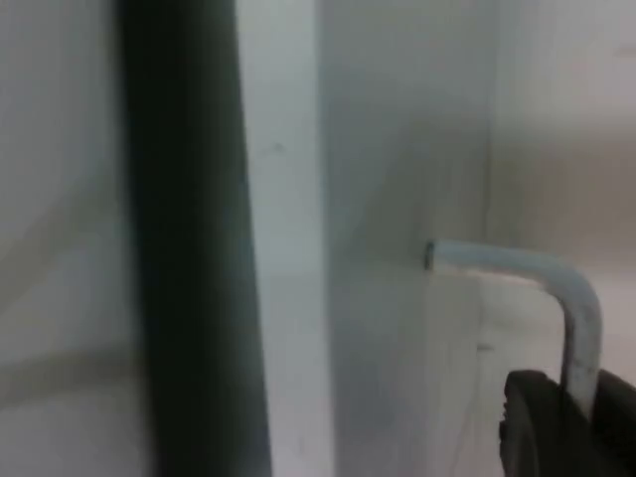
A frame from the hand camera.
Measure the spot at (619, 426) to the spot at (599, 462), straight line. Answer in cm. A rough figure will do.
About 2 centimetres, straight-line.
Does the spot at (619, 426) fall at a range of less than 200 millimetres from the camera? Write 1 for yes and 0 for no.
1
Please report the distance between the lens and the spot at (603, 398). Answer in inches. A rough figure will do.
Its depth is about 4 inches.
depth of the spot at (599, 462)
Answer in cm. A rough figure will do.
About 8 centimetres.
